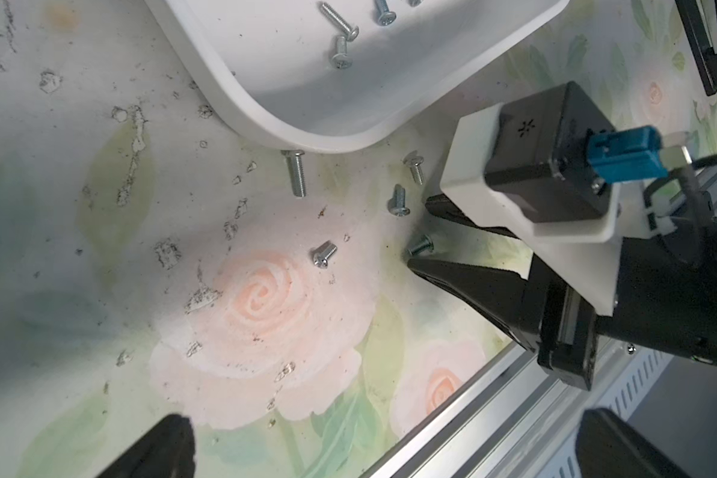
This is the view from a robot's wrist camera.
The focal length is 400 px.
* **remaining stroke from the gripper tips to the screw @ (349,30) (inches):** 7.0
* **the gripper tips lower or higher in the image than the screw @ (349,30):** lower
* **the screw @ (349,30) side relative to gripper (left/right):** left
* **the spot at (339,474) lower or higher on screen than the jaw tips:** lower
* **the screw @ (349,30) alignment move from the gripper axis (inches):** left by 0.8, then up by 2.3
